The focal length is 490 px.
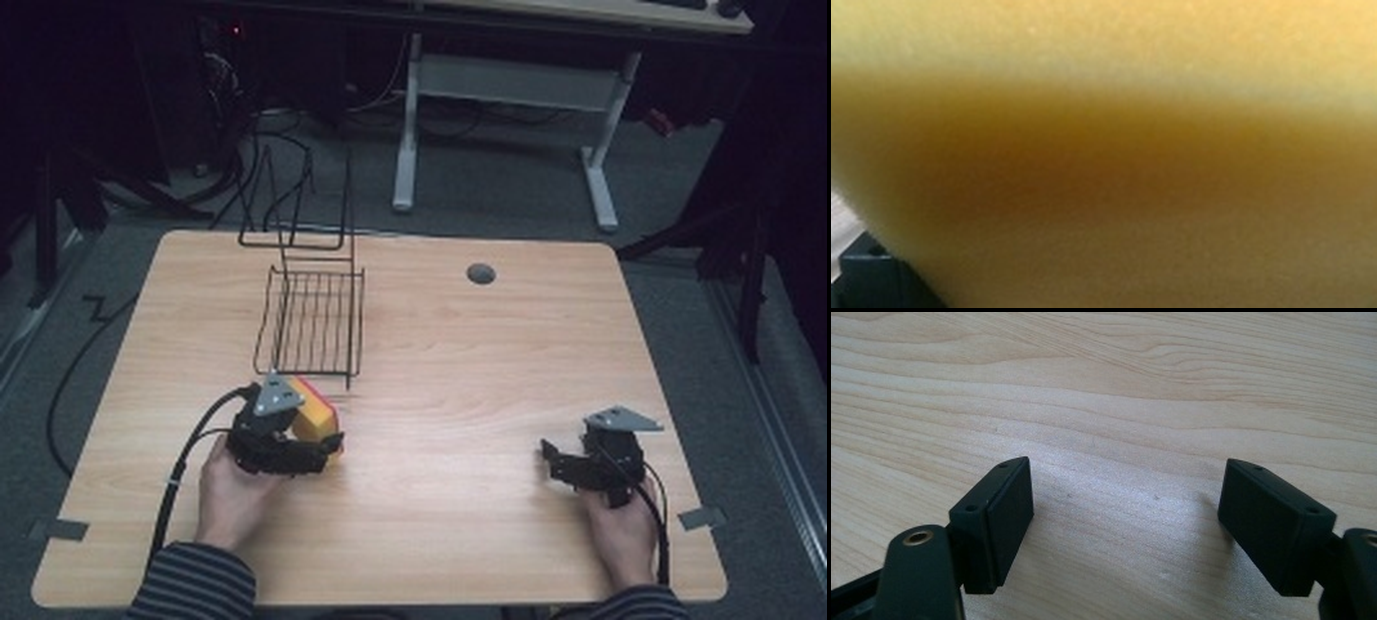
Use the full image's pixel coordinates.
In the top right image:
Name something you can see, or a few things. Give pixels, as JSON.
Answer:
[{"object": "sponge", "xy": [1157, 145]}]

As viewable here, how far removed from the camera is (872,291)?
0.215ft

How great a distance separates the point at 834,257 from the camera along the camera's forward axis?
0.499ft

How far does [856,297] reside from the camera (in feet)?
0.217

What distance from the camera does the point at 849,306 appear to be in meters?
0.066
